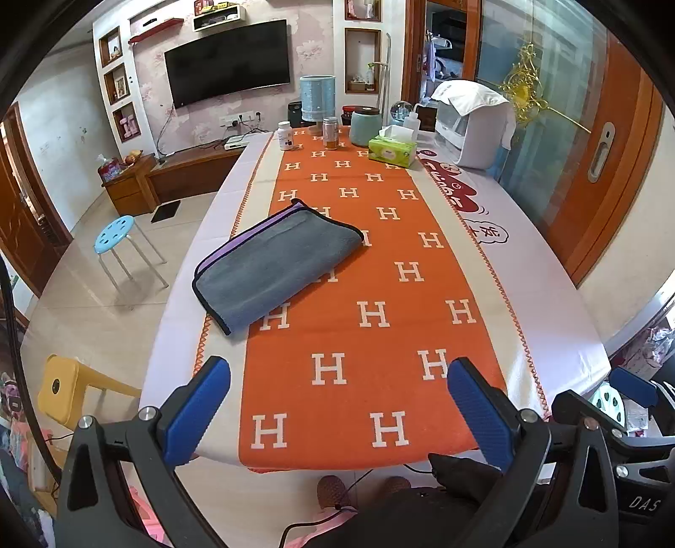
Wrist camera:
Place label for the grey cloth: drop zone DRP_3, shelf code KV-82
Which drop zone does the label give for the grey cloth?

DRP_3

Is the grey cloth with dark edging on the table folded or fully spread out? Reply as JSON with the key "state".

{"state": "folded"}

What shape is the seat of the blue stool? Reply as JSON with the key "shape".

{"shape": "round"}

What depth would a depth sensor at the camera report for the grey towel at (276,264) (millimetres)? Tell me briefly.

448 millimetres or so.

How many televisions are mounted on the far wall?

one

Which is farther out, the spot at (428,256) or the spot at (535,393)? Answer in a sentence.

The more distant is the spot at (428,256).

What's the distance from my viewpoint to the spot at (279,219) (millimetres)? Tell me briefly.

Maybe 529 millimetres.

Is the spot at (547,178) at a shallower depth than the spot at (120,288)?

yes

